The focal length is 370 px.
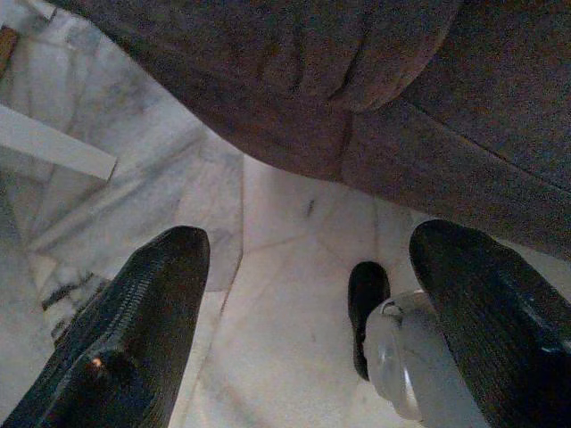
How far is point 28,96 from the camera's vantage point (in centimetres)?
81.0

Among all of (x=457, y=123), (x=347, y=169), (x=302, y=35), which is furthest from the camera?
(x=347, y=169)

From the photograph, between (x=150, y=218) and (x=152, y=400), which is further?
(x=150, y=218)

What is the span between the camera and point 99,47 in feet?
2.61

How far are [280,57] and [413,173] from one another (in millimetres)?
162

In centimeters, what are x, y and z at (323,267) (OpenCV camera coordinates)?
(6.3, 9.7, 64.6)

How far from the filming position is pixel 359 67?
0.17 metres

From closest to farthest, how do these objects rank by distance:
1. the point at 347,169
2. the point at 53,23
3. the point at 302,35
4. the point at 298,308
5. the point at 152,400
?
the point at 152,400, the point at 302,35, the point at 347,169, the point at 298,308, the point at 53,23

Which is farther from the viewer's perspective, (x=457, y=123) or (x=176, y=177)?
(x=176, y=177)

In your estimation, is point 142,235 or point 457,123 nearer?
point 457,123

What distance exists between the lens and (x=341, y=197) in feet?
2.17

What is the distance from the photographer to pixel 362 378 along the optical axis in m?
0.60

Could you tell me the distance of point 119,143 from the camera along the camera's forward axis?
746 mm

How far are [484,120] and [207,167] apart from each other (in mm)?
569

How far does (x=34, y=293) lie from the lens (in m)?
0.73

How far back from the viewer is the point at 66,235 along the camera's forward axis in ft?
2.42

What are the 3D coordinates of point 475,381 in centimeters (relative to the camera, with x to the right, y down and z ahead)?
(3.8, 3.4, 7.3)

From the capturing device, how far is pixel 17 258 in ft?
2.46

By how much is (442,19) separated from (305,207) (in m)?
0.51

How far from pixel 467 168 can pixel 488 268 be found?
19.1cm

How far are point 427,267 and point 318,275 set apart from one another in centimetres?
55.9

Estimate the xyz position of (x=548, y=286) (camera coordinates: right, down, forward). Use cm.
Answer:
(4.6, 1.3, 6.4)

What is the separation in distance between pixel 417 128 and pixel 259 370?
0.54 meters
